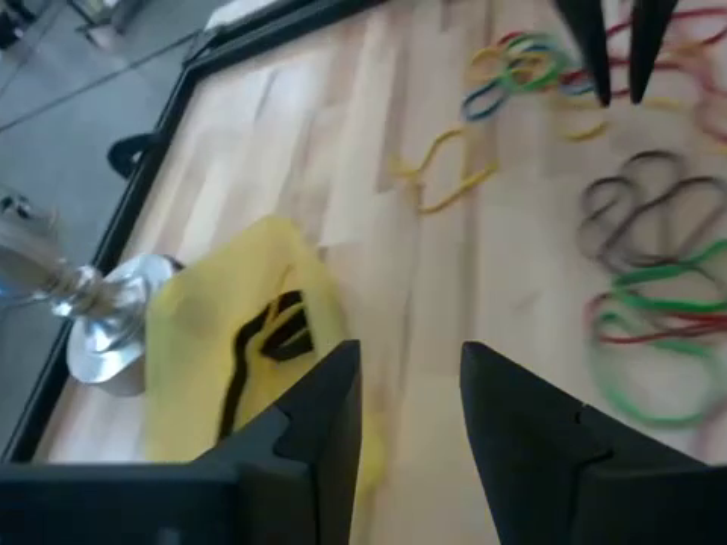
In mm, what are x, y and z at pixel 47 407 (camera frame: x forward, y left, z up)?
(461, 299, -128)

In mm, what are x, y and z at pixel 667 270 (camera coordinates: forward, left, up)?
(260, -163, 1)

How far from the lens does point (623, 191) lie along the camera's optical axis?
0.30 metres

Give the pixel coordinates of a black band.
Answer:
(623,230)

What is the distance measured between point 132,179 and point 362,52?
1.016 feet

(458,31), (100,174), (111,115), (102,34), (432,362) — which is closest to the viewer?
(432,362)

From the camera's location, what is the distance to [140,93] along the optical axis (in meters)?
3.07

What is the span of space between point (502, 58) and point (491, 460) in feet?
1.30

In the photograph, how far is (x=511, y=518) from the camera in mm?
78

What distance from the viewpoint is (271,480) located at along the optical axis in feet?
0.14

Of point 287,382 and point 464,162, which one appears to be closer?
point 287,382

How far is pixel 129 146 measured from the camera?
613 mm

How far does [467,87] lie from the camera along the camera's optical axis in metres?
0.41

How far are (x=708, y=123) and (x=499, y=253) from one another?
0.475 feet

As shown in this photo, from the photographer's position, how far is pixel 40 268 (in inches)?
14.14

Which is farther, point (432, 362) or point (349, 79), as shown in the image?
point (349, 79)

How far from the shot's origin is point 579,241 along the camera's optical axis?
0.29 meters

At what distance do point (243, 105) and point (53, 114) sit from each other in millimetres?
3843
